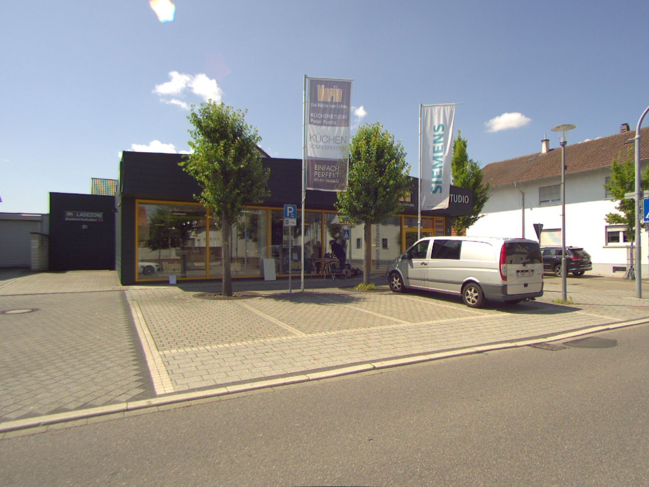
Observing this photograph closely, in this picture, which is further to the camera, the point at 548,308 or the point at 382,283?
the point at 382,283

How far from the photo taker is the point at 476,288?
34.3 feet

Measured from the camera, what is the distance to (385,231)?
25147 mm

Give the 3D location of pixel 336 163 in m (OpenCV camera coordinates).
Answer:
(0.40, -2.57, 13.40)

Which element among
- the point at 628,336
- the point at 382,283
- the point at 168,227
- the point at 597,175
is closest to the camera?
the point at 628,336

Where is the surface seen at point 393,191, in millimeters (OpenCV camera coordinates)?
(2372, -1721, 13617)

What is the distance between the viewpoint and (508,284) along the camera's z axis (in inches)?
394

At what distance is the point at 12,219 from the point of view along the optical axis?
2055 cm

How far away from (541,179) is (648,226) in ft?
28.5

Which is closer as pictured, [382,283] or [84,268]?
[382,283]

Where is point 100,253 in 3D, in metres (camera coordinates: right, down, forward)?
(-12.18, 0.52, 22.17)

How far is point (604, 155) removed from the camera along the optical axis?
2473cm

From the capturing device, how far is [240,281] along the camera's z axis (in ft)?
47.4

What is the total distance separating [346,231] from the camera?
29.8 metres

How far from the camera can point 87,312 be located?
8413 mm

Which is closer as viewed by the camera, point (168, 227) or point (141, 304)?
point (141, 304)

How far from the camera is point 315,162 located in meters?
13.4

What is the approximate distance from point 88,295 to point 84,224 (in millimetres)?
13163

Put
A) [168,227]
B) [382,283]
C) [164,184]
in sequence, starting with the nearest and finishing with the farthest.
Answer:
1. [164,184]
2. [382,283]
3. [168,227]

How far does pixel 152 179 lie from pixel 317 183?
538cm

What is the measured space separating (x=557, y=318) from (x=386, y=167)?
22.7 ft

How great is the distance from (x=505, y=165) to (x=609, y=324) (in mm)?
28047

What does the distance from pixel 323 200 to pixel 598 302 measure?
32.7ft
